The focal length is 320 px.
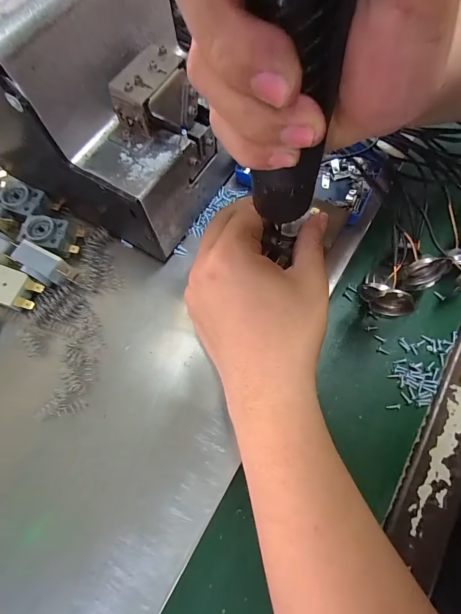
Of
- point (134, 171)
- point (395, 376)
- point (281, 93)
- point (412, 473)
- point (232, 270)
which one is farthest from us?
point (395, 376)

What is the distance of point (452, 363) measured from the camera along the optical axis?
243mm

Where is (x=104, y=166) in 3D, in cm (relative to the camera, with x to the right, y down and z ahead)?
(-7.7, -8.6, 19.4)

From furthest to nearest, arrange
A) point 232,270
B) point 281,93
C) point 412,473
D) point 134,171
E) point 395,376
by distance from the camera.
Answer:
point 395,376 > point 412,473 > point 134,171 > point 232,270 > point 281,93

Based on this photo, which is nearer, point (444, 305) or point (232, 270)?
point (232, 270)

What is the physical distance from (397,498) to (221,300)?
183 mm

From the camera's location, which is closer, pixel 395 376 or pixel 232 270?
pixel 232 270

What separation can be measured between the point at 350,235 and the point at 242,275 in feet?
0.46

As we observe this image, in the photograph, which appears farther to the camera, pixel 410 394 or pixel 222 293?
pixel 410 394

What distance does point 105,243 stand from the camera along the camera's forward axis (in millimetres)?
267

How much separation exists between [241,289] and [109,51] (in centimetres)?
15.8

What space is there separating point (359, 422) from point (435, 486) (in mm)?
60

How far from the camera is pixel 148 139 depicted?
0.653 ft

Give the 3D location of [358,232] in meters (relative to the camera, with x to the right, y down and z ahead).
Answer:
(0.107, -0.062, 0.263)

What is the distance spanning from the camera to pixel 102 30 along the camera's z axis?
17.1 centimetres

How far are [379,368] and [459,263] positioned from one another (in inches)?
4.04

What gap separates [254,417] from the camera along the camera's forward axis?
0.554 ft

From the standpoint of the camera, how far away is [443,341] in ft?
0.82

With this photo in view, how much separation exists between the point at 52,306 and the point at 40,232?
0.06 meters

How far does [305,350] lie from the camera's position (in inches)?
6.74

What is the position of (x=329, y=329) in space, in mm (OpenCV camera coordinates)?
(80, 19, 257)

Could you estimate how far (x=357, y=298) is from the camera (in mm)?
263

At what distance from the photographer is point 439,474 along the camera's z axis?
21.7cm
